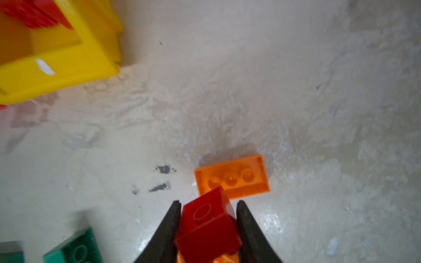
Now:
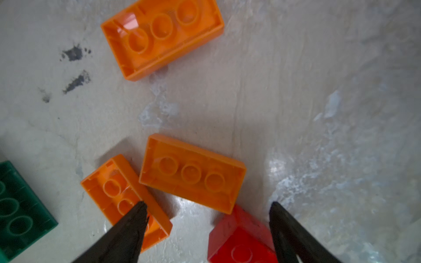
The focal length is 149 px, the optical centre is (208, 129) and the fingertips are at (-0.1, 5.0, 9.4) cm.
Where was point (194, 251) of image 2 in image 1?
out of view
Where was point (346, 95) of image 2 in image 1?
[342, 242]
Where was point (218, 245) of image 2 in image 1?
out of view
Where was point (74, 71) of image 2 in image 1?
[161, 180]
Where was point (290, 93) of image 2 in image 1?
[305, 231]
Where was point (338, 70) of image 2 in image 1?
[337, 224]
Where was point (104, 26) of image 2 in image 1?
[196, 171]
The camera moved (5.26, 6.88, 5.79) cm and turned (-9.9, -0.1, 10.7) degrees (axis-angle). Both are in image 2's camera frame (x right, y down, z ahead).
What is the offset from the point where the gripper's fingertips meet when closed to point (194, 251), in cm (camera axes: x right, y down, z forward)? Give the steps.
In image 1: out of view, so can't triangulate
Depth by eye ≈ 11.9 cm
Right of the camera ≈ -1.1 cm
Down from the camera ≈ 9.2 cm
From the fingertips = (right, down, depth) − fingertips = (-1.1, 9.2, 11.9) − (-0.1, 5.0, 9.4) = (-1.0, 4.2, 2.5) cm
Between the fingers? no
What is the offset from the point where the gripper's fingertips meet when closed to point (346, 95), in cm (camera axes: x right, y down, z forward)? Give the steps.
In image 1: (342, 242)
Lens distortion: small, but non-square pixels can throw off triangulation
Depth by eye ≈ 9.2 cm
Right of the camera = (x − centre x) × depth ÷ focal length = (346 − 208) × 9.2 ÷ 149 = 8.5 cm
Down from the camera = (y − centre y) × depth ÷ focal length = (95 − 129) × 9.2 ÷ 149 = -2.1 cm
From the fingertips = (right, down, depth) − fingertips = (8.5, -2.1, 9.2) − (-0.1, 5.0, 9.4) = (8.6, -7.1, -0.2) cm
Between the fingers? no
